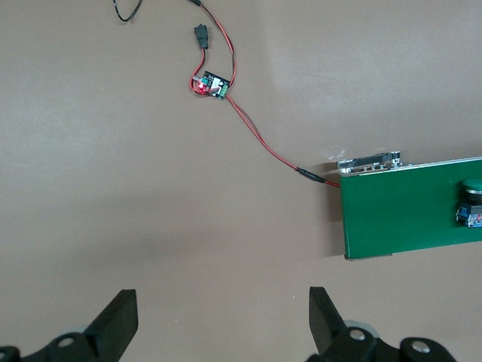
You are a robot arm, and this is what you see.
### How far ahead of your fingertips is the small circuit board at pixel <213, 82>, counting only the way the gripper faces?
37.6 cm

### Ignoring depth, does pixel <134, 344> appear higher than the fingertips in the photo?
no

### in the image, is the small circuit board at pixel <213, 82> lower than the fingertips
no

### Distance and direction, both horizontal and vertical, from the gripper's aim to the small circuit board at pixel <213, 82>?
left: 4.4 cm / up: 21.2 cm

